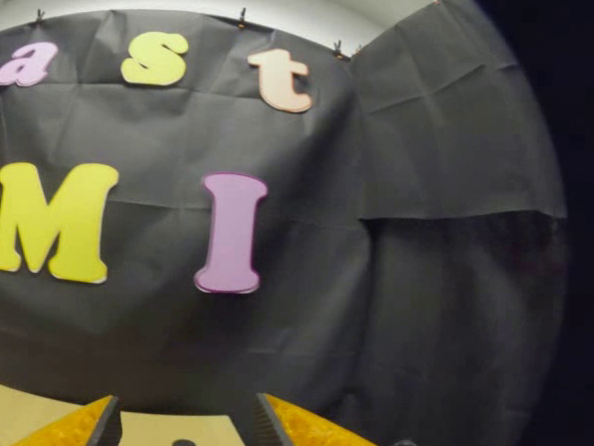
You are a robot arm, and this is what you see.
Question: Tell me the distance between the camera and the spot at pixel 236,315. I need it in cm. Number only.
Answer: 76.3

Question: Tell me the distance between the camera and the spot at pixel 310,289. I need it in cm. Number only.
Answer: 87.1

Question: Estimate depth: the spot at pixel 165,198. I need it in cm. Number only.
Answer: 73.2

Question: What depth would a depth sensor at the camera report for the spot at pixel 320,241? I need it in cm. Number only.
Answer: 90.5

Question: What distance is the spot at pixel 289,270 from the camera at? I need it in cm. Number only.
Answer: 84.7

